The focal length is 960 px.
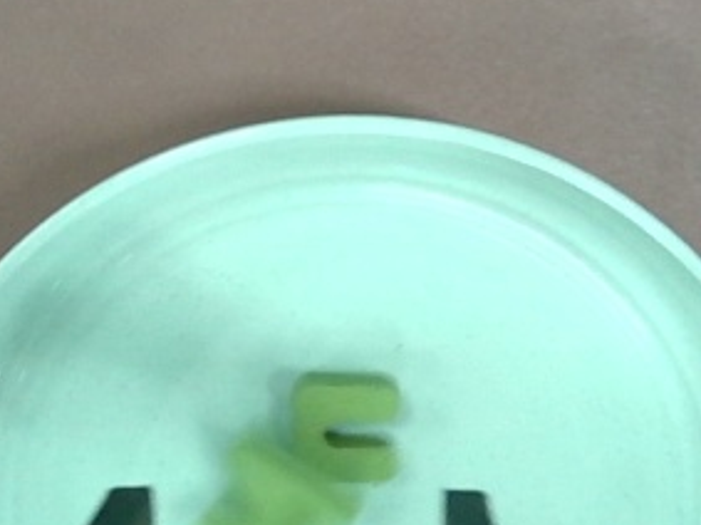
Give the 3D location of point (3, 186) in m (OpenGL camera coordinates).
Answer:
(-0.077, 0.017, -0.212)

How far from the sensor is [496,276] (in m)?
0.205

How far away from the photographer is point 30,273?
19.0 cm

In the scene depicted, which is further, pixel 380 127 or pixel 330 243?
pixel 330 243

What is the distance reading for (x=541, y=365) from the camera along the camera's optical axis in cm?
21.0

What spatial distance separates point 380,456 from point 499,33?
94 millimetres

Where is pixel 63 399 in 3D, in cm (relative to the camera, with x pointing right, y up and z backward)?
(-6.2, -3.0, -21.0)

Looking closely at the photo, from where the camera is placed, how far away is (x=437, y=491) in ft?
0.712

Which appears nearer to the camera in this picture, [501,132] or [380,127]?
[380,127]

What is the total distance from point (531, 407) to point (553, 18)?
8.5cm

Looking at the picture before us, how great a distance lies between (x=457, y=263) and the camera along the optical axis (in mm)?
205

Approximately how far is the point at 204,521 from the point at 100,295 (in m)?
0.056

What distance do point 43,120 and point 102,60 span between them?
19mm

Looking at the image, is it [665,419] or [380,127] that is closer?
[380,127]

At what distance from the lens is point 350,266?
20.5 cm

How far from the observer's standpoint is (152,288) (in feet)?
0.669

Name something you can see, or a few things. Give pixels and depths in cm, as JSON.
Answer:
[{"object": "blurred green letter", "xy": [273, 516], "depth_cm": 21.5}, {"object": "pale green plate", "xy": [620, 325], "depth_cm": 20.5}]

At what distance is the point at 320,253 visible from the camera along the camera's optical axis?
204 millimetres
